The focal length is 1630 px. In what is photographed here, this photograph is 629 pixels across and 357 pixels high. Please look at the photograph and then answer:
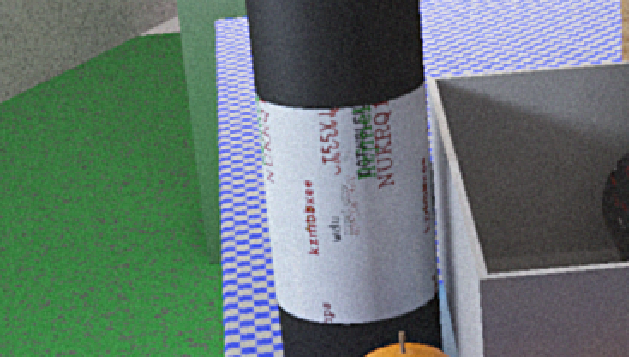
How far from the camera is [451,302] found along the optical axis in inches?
35.32

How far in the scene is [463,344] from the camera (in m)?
0.818

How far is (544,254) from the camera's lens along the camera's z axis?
991 millimetres

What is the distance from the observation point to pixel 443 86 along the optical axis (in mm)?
956

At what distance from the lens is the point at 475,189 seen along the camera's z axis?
97.8 cm

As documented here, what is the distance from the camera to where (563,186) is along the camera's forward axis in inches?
38.47

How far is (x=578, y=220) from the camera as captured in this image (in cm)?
98.5

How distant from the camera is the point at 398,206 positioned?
0.822m

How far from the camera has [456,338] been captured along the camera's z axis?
2.874ft
